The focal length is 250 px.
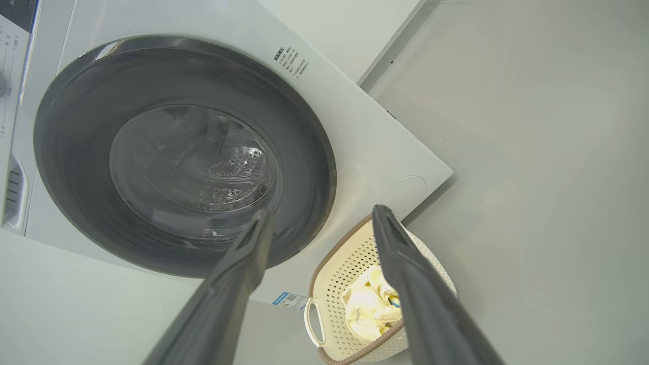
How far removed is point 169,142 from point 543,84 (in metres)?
0.758

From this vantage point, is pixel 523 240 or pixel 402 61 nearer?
pixel 523 240

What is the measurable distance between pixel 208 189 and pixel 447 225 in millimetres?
520

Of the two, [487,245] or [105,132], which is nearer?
[105,132]

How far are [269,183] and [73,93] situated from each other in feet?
1.063

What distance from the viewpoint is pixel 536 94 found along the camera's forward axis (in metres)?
0.526

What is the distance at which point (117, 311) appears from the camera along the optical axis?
107.1 cm

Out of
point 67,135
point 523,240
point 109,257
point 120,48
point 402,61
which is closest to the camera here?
point 120,48

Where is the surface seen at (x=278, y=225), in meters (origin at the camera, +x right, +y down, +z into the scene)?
(-0.091, 0.090, 0.513)

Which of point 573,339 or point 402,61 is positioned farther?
point 402,61

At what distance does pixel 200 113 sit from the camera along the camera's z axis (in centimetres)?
40.5

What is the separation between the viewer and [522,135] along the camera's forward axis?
0.512 m

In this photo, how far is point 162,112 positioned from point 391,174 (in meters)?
0.425

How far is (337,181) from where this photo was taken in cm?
50.8

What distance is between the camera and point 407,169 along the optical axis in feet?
1.727

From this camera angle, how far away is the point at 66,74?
0.305 metres

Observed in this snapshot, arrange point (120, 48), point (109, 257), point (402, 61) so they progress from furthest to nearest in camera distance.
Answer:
point (402, 61), point (109, 257), point (120, 48)

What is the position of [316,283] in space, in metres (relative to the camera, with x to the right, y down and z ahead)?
(-0.015, 0.244, 0.605)

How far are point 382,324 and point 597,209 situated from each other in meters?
0.390

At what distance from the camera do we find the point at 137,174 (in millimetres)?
453

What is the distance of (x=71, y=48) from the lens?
0.314m

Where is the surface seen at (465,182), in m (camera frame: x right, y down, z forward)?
(0.322, 0.002, 0.568)

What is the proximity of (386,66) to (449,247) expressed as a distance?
82.7 cm
